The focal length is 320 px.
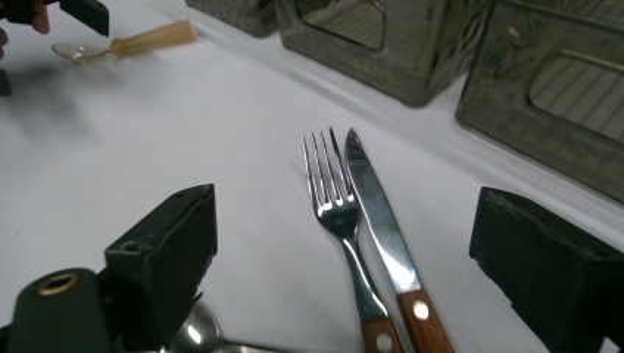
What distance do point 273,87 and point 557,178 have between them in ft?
0.65

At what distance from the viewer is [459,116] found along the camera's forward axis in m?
0.20

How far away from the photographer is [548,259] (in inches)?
2.67

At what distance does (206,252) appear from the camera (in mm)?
86

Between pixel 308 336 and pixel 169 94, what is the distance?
0.22 meters

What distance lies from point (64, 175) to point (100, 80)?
0.389ft

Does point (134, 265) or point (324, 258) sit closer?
point (134, 265)

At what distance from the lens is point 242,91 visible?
254 mm

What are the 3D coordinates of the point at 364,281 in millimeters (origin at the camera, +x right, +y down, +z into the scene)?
(24, 48, 144)

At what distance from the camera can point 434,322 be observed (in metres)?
0.13

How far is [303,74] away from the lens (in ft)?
0.86

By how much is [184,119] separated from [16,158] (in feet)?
0.41

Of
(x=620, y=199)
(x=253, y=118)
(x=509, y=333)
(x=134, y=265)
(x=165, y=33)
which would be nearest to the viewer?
(x=134, y=265)

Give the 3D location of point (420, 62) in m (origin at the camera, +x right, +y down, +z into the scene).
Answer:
(0.066, -0.070, 0.195)

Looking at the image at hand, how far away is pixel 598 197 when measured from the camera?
16.2cm

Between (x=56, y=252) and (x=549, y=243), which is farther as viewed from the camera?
(x=56, y=252)

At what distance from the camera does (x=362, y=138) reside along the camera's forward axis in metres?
0.21

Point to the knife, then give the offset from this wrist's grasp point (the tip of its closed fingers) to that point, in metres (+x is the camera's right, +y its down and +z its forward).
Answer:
(381, 221), offset (0.027, 0.016, 0.049)
